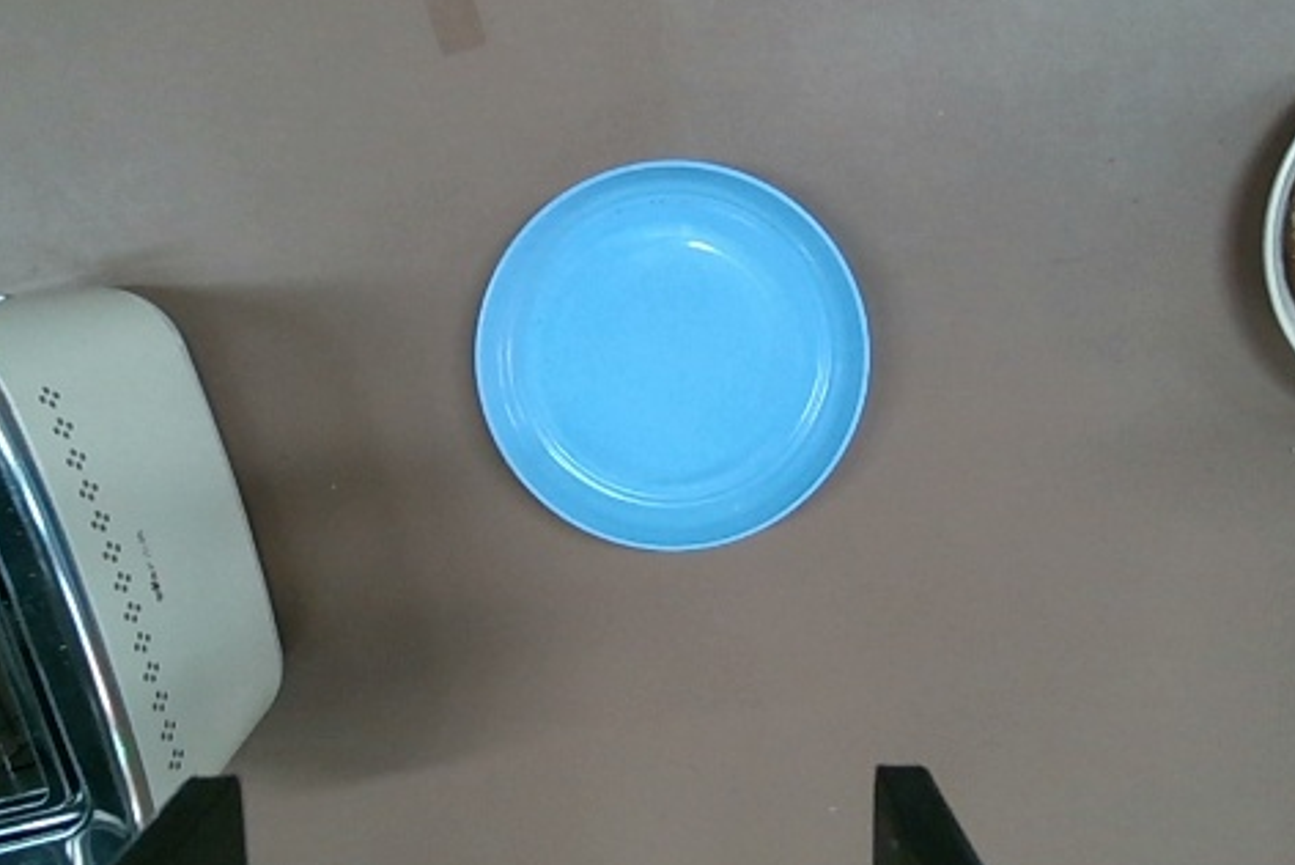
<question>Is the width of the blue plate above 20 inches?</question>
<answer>no</answer>
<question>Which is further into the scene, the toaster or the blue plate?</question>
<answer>the blue plate</answer>
